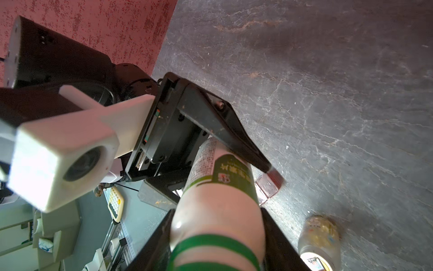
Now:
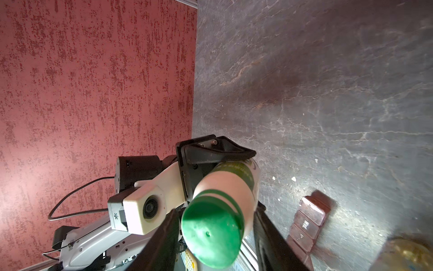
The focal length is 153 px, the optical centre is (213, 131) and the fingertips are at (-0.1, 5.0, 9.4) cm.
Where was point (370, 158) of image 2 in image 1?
[330, 159]
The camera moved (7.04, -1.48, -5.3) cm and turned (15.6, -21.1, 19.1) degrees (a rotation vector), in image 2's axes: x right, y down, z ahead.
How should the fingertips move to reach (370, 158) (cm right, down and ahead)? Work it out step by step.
Same point in image 1: (330, 159)
Lens distortion: small
Corrected for the turn = (330, 159) rotated by (-15.6, 21.1, -19.1) degrees = (494, 153)
Shift in x = 494 - 370 = 124 px
Pixels from centre = 494 - 213 = 281 px
Depth = (focal length * move right - pixels from centre * move ahead) / shift = (153 * 7.04 - 281 * (-5.3)) / 124 = (1077.12 - (-1489.3)) / 124 = 2566.42 / 124 = 20.7 cm
Right of the camera ≈ 21.3 cm
Down from the camera ≈ 3.4 cm
From the fingertips = (right, down, depth) - fingertips = (21.3, 3.4, 20.7) - (-0.1, 5.0, 9.4) = (21.4, -1.6, 11.3) cm
Between the fingers? no
